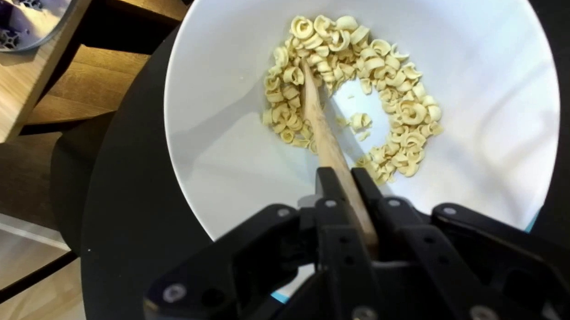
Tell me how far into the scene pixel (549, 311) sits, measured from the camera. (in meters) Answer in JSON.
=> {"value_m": 0.090}
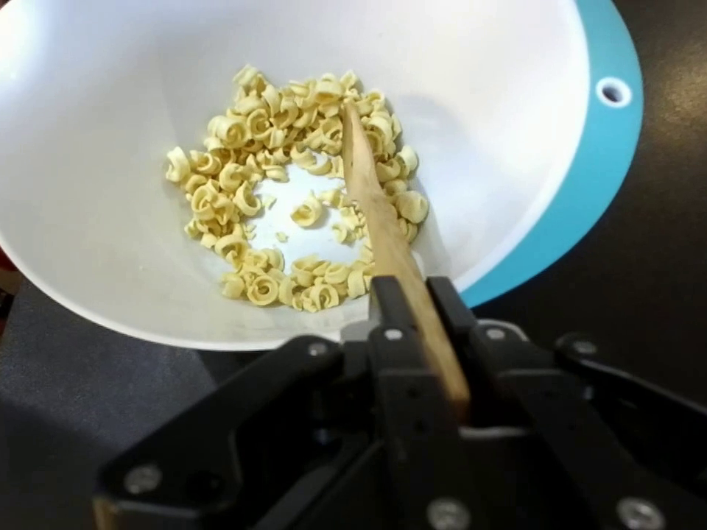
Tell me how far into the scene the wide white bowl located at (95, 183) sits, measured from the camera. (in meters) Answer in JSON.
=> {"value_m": 0.312}
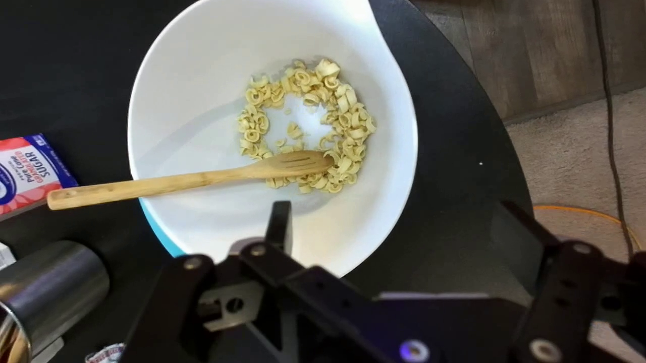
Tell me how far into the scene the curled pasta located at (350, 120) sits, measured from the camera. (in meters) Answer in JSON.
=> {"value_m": 0.440}
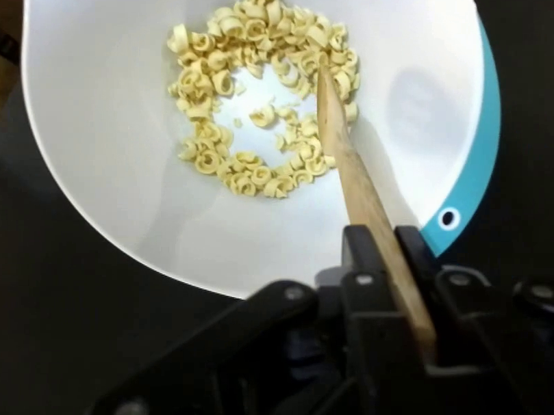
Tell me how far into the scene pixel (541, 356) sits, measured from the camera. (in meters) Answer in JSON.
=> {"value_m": 0.090}
